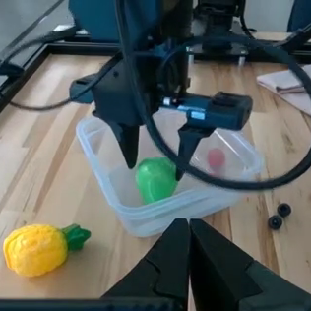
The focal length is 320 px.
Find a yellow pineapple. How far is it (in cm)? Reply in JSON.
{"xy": [39, 249], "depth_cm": 29.0}
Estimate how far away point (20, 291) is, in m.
0.297
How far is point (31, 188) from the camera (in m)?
0.396
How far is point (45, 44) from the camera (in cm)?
70.0
